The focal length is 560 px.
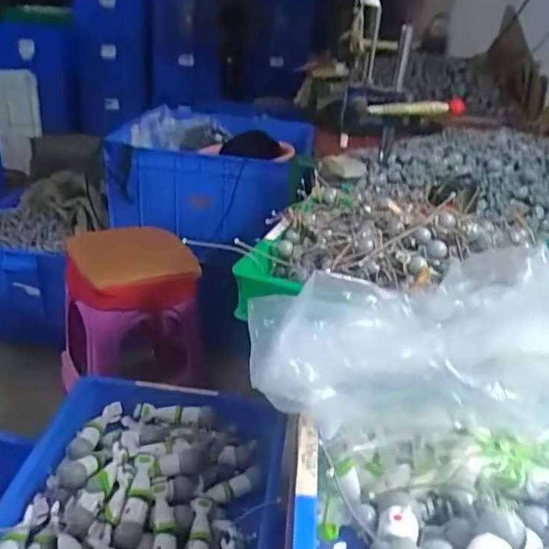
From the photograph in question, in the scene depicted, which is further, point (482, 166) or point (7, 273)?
point (7, 273)

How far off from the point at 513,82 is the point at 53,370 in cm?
210.0

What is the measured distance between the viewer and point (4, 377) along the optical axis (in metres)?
1.970

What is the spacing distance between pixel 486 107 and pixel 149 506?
2.163m

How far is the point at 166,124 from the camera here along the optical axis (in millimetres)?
2108

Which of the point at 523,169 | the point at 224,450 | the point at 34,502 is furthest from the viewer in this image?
the point at 523,169

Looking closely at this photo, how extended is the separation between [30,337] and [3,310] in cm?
12.7

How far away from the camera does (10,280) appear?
1.801 meters

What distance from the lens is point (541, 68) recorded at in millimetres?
2104

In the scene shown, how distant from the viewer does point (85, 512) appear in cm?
73.8

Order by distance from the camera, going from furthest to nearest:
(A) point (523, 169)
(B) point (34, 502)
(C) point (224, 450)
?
1. (A) point (523, 169)
2. (C) point (224, 450)
3. (B) point (34, 502)

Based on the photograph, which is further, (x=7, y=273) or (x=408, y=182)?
(x=7, y=273)

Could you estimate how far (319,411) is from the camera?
0.511 m

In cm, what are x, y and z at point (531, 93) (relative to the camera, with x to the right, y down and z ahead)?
(103.9, -73.3, 225.4)

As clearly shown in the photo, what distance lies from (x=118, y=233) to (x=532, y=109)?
5.718ft

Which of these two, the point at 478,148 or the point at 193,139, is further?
the point at 193,139

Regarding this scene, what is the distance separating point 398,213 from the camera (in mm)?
823

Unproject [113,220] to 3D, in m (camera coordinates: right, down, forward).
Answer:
(-0.530, -0.177, 1.839)

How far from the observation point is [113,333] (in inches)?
58.84

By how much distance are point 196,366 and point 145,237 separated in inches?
21.31

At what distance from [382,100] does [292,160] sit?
531 mm

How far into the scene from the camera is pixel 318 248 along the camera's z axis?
2.733 feet

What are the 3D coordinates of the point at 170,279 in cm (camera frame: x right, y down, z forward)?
(-25.8, 1.2, 138.3)
